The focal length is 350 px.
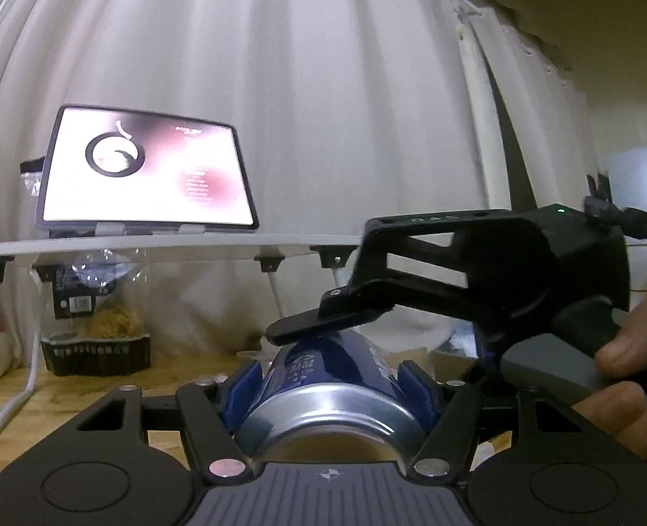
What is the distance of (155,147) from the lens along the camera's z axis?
348 millimetres

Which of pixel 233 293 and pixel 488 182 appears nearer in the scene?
pixel 233 293

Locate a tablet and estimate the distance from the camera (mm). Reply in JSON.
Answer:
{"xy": [143, 168], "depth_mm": 326}

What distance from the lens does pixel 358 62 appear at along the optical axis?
2.781 ft

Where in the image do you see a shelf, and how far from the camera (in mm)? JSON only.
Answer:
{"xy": [143, 244], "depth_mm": 280}

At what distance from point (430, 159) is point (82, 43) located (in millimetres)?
961

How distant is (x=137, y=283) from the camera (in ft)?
1.974

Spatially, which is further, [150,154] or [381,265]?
[150,154]

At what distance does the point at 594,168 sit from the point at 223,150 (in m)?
2.475

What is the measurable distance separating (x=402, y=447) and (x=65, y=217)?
0.318 metres

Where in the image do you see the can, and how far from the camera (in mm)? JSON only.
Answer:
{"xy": [330, 388], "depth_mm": 93}

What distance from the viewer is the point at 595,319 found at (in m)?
0.116

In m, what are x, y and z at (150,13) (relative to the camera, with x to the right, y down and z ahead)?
(-0.412, -0.604, 0.602)

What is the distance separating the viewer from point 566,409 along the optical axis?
7.1 centimetres

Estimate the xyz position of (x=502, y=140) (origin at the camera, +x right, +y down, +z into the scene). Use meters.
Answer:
(0.722, -0.508, 1.232)

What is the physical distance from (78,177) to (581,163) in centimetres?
232.9

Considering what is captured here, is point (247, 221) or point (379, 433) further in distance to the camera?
point (247, 221)

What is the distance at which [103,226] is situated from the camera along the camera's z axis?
272 millimetres

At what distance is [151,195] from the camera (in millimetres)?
319

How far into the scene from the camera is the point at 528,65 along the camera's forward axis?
144.7 centimetres
